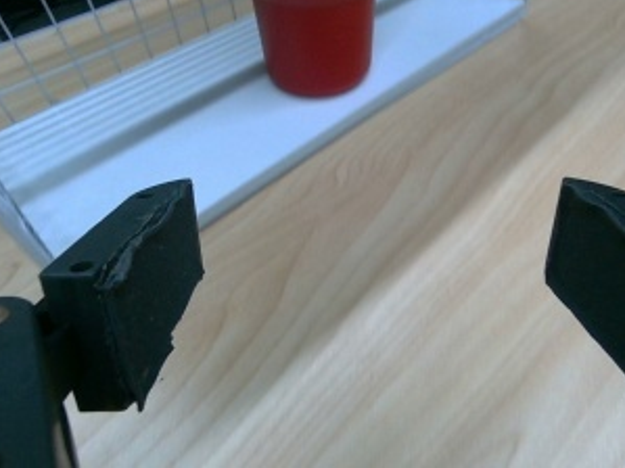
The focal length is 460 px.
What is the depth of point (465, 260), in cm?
23.2
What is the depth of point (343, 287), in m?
0.223
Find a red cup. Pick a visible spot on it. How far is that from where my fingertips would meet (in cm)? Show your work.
Where the fingertips would meet: at (363, 197), depth ~ 10.8 cm
Red cup: at (312, 24), depth ~ 26.2 cm
Forward = object depth - fingertip depth = 26.2 - 10.8 = 15.4 cm
Right of the fingertips ~ -2.2 cm
Down from the fingertips ~ -10.7 cm
Straight-line distance = sqrt(forward**2 + right**2 + down**2) = sqrt(15.4**2 + (-2.2)**2 + (-10.7)**2) = 18.9 cm
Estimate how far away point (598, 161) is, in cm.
27.4
